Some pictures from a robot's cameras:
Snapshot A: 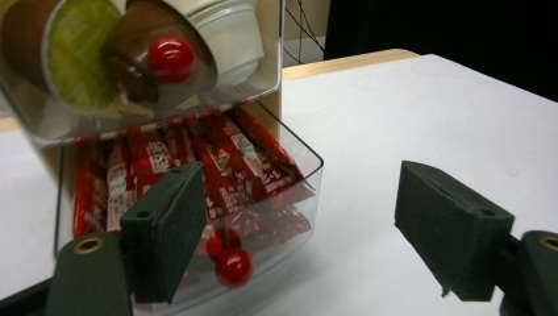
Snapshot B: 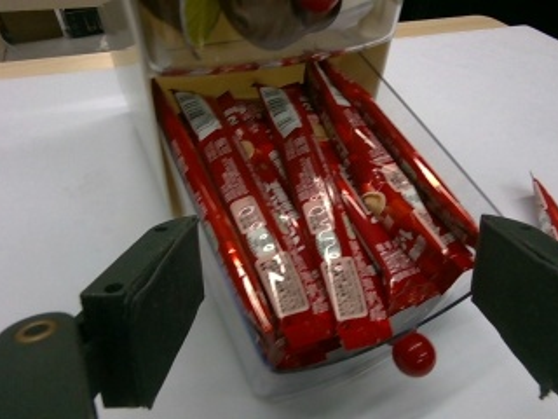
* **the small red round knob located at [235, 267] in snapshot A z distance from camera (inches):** 4.9
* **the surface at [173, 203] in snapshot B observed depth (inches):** 7.8
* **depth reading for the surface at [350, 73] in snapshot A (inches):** 17.5
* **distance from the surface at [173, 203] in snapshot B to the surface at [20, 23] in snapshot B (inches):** 71.4
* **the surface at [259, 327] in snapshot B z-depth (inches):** 4.9
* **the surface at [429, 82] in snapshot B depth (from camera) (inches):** 14.7
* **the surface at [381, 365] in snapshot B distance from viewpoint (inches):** 6.9
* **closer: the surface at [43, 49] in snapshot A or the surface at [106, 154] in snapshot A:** surface at [43, 49] in snapshot A
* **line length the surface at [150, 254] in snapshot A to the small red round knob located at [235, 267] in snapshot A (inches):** 2.6
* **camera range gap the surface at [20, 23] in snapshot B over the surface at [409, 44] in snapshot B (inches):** 43.9
